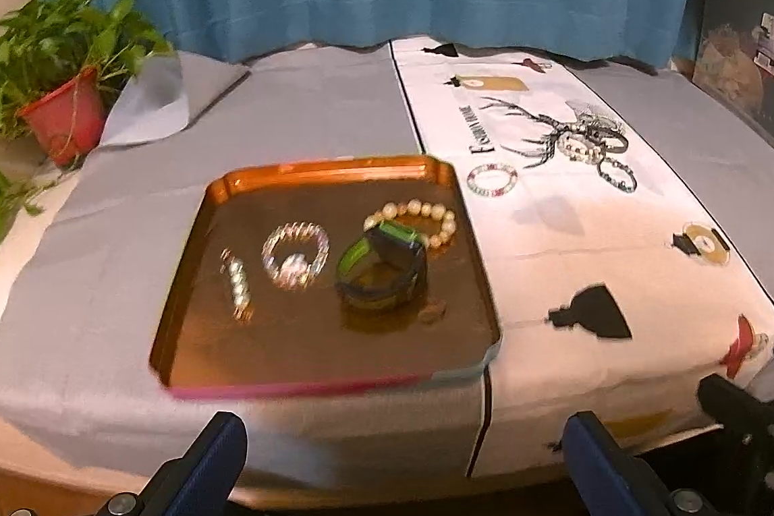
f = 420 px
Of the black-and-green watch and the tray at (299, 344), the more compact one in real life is the black-and-green watch.
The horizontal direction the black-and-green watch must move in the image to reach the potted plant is left.
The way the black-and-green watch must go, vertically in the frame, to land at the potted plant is up.
